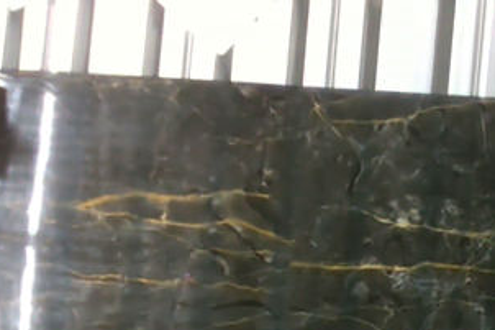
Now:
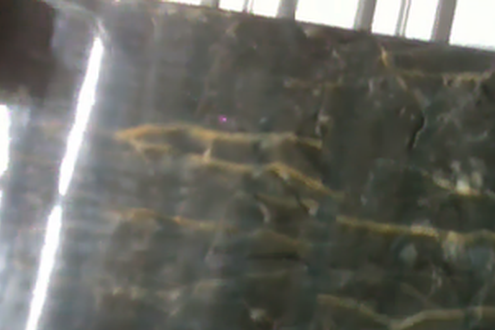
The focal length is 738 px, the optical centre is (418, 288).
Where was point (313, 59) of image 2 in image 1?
[253, 117]
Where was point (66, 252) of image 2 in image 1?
[43, 321]
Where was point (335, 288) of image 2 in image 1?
[296, 328]
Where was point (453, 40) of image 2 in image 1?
[378, 87]
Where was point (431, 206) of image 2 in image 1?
[376, 243]
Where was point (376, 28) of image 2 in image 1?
[307, 82]
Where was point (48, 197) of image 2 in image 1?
[20, 272]
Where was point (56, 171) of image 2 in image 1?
[24, 247]
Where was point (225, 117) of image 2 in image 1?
[177, 180]
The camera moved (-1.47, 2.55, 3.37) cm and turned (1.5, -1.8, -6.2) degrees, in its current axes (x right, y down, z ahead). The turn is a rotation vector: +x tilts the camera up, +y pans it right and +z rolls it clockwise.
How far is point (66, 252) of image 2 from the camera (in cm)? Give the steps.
Same point in image 1: (43, 321)
Lens distortion: small
Without the rotation = (43, 321) rotated by (-1.5, 1.8, 6.2) degrees = (69, 301)
Parallax in y = 301 − 252 = 49 px
Pixels from centre = 301 − 288 = 13 px
Depth = (focal length × move down − pixels from centre × move ahead) ÷ parallax = (738 × 2.55 − 13 × 3.37) ÷ 49 = (1881.9 − 43.81) ÷ 49 = 1838.09 ÷ 49 = 37.5 cm
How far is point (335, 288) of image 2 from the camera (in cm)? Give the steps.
Same point in image 1: (296, 328)
Lens distortion: small
Without the rotation = (296, 328) rotated by (-1.5, 1.8, 6.2) degrees = (315, 335)
Parallax in y = 335 − 288 = 47 px
Pixels from centre = 335 − 288 = 47 px
Depth = (focal length × move down − pixels from centre × move ahead) ÷ parallax = (738 × 2.55 − 47 × 3.37) ÷ 47 = (1881.9 − 158.39) ÷ 47 = 1723.51 ÷ 47 = 36.7 cm
